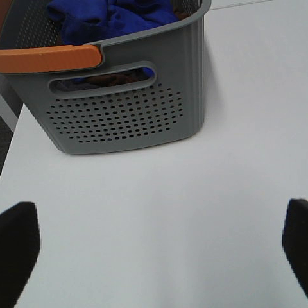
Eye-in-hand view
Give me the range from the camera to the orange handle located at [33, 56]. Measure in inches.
It's 12 inches away.
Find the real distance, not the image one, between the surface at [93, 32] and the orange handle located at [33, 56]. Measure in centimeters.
Just about 17 centimeters.
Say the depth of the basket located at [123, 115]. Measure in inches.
Somewhere near 16 inches.
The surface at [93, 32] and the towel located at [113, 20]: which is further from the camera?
The towel located at [113, 20] is farther.
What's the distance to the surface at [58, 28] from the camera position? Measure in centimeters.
Close to 58 centimeters.
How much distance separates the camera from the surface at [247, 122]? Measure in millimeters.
The depth is 467 millimeters.
